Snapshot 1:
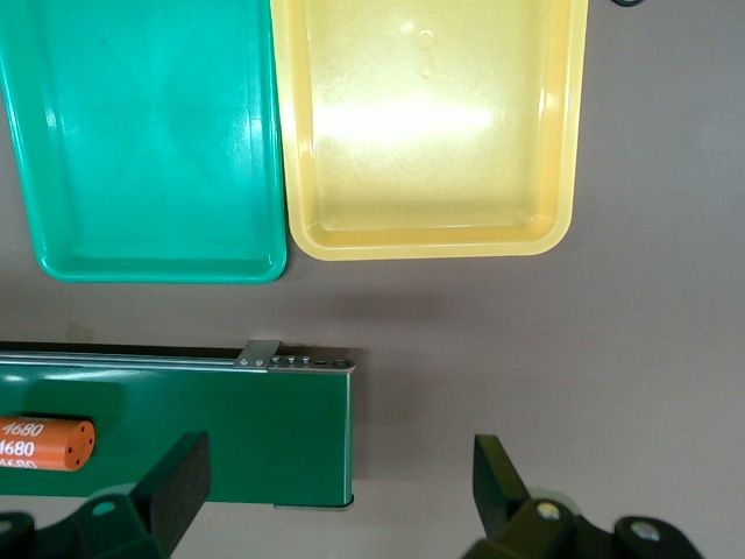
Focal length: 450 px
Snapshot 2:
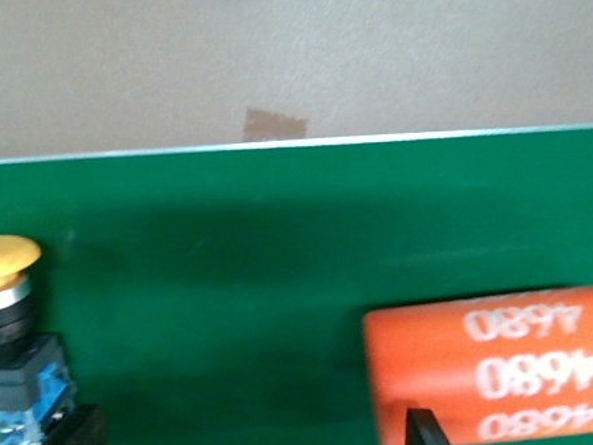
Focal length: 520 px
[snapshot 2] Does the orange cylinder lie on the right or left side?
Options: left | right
right
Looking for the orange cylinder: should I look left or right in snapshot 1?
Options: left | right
left
